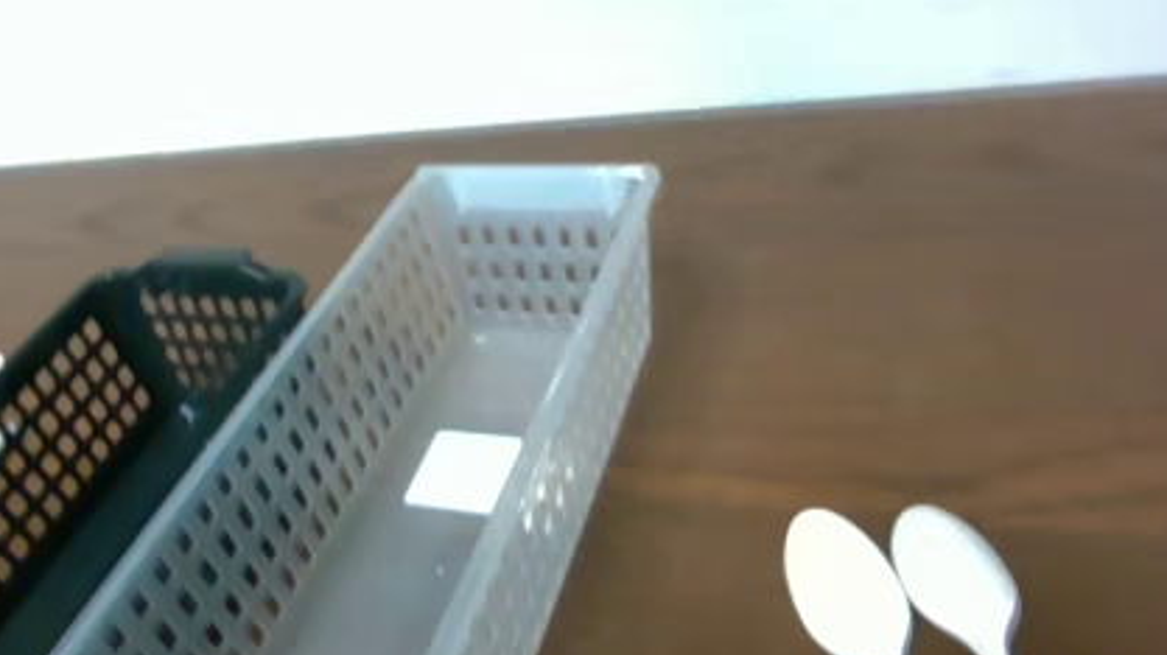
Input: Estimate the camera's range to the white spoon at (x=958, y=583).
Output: 0.328 m from the camera.
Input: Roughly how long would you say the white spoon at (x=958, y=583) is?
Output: around 0.058 m
